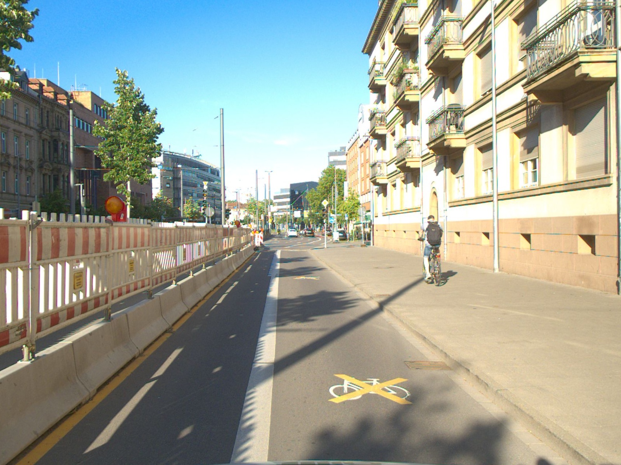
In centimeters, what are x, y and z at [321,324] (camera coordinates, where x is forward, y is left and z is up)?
(1032, -19, -145)

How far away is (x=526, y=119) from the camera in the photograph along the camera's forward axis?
17.6 meters

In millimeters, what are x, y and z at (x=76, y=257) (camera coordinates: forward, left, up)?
(5768, 2171, -223)

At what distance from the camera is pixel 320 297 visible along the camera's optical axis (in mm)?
14348

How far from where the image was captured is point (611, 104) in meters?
13.1

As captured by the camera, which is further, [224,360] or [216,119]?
[216,119]

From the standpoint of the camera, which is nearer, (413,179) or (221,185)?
(413,179)

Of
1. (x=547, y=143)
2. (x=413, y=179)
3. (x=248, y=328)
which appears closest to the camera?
(x=248, y=328)

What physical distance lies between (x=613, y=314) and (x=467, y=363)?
4266 mm

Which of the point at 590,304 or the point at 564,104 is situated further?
the point at 564,104

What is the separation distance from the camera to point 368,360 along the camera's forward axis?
7580mm

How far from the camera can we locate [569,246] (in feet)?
49.7

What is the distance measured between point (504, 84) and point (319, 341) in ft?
43.4

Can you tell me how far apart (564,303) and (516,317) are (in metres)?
1.92

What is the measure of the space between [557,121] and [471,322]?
789cm

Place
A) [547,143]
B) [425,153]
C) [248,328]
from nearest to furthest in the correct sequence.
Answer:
[248,328] < [547,143] < [425,153]

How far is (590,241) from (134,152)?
13.1m

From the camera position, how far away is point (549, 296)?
12.7m

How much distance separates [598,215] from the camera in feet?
45.0

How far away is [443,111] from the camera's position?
2370cm

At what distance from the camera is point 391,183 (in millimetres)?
41257

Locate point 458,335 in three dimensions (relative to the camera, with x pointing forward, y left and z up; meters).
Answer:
(8.86, -2.08, -1.39)

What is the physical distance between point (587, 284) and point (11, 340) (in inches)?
506
